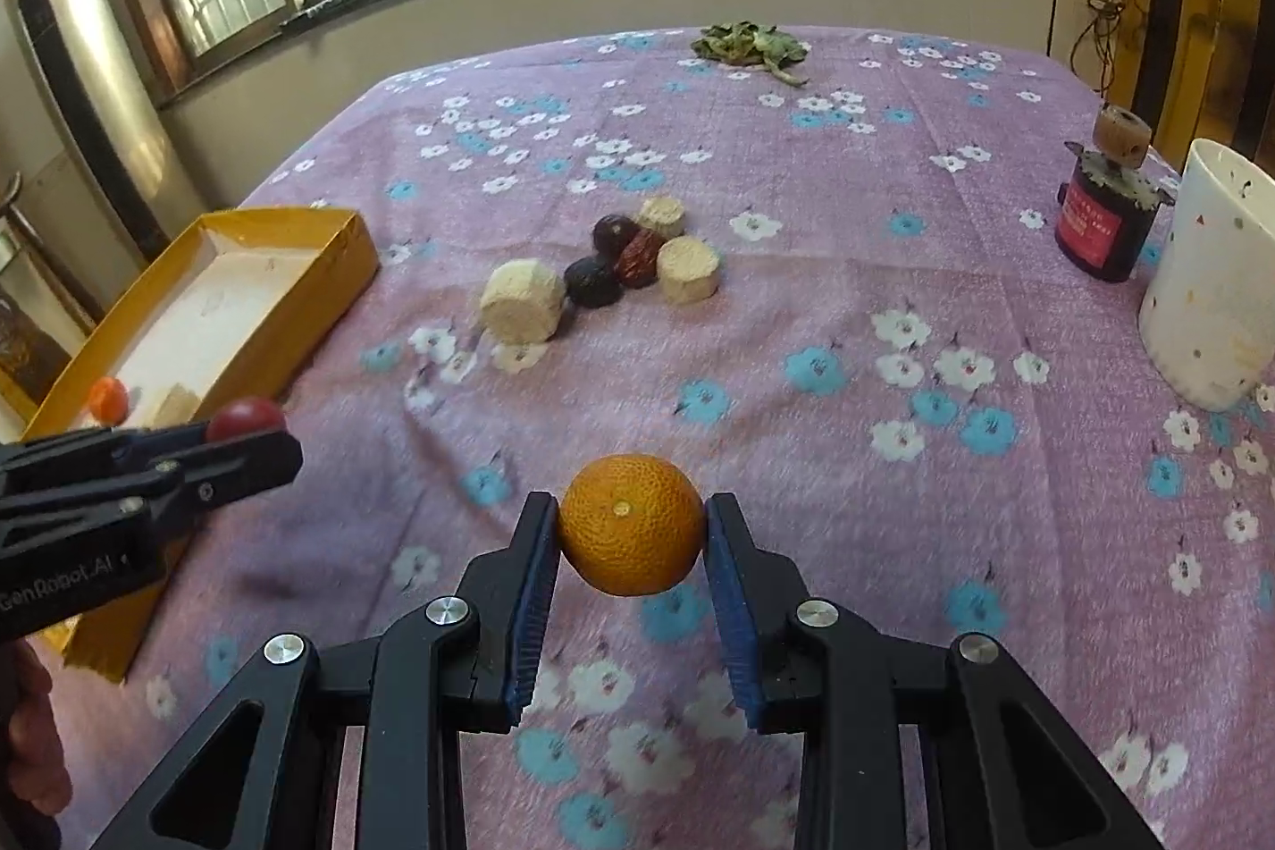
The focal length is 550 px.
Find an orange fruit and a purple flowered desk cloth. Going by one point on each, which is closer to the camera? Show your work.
Orange fruit: pixel (630, 513), depth ≈ 10.6 cm
Purple flowered desk cloth: pixel (928, 412), depth ≈ 19.1 cm
Compare the depths: 10.6 < 19.1
Closer: orange fruit
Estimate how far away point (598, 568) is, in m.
0.11
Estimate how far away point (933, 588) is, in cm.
14.8
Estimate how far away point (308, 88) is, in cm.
129.4
